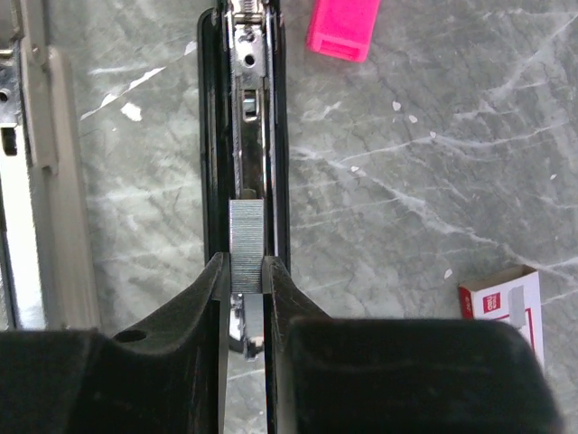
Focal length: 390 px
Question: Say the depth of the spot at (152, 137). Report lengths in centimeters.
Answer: 17.0 centimeters

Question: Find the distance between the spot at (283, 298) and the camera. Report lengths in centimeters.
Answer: 9.8 centimeters

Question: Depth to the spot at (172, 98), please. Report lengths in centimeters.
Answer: 16.8 centimeters

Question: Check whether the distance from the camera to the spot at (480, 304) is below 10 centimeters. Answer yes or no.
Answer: no

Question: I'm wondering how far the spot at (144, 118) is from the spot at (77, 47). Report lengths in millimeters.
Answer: 39 millimeters

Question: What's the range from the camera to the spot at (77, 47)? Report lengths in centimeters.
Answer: 15.6 centimeters

